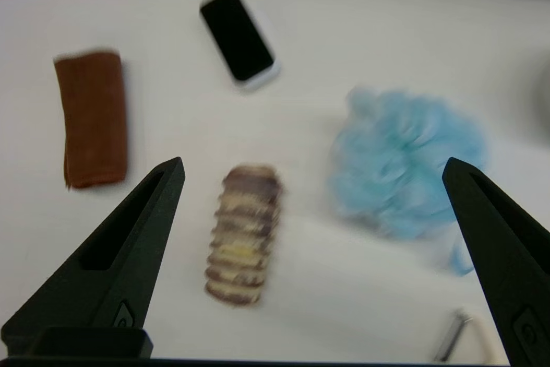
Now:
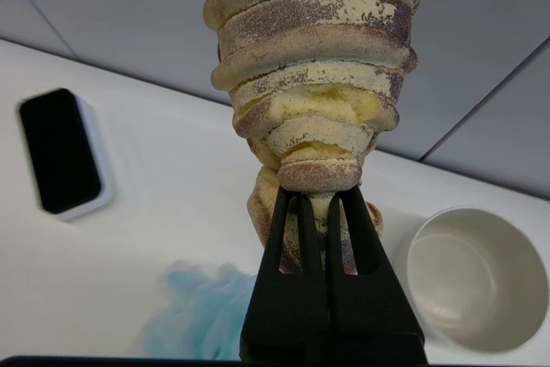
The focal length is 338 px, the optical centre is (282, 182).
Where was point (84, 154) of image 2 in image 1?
[256, 34]
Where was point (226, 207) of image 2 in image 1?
[372, 62]
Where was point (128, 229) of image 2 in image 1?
[295, 90]
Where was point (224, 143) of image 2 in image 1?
[362, 10]
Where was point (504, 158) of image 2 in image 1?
out of view
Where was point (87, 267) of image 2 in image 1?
[270, 120]
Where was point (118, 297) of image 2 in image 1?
[297, 138]
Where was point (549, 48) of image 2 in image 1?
out of view
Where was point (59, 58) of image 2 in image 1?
out of view
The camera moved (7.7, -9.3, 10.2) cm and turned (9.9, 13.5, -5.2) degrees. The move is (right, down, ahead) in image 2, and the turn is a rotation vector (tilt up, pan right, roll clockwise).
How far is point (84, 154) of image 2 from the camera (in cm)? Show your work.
In image 1: (256, 34)
Lens distortion: small
Corrected for the turn = (256, 34) rotated by (-9.9, -13.5, 5.2) degrees = (188, 90)
Disparity in x = 188 − 84 = 104 px
Pixels from centre = 188 − 282 = -94 px
Depth = (focal length × move right − pixels from centre × move ahead) / disparity = (338 × 7.7 − (-94) × 10.2) / 104 = (2602.6 − (-958.8)) / 104 = 3561.4 / 104 = 34.2 cm
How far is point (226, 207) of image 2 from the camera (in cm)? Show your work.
In image 1: (372, 62)
Lens distortion: small
Corrected for the turn = (372, 62) rotated by (-9.9, -13.5, 5.2) degrees = (295, 132)
Disparity in y = 132 − 207 = -75 px
Pixels from centre = 132 − 182 = -50 px
Depth = (focal length × move down − pixels from centre × move ahead) / disparity = (338 × (-9.3) − (-50) × 10.2) / (-75) = (-3143.4 − (-510)) / (-75) = -2633.4 / (-75) = 35.1 cm
